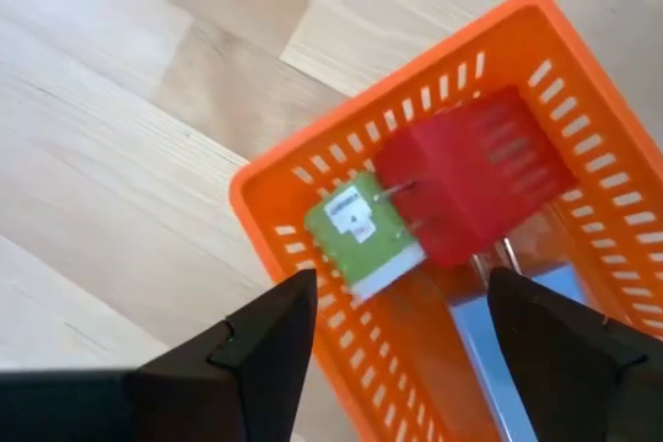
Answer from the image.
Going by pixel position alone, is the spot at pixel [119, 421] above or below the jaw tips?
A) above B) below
B
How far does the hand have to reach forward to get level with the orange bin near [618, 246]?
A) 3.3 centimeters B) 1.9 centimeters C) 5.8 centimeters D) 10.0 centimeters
A
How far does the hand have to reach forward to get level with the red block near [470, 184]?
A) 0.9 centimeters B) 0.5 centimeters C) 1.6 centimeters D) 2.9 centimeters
D
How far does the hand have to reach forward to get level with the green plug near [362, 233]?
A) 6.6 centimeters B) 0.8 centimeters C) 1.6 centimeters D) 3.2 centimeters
D
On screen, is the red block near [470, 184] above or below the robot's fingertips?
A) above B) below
A
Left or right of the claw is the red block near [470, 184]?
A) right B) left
A
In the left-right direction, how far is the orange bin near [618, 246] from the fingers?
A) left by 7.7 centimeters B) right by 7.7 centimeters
B
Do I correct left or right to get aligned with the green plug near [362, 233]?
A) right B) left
B
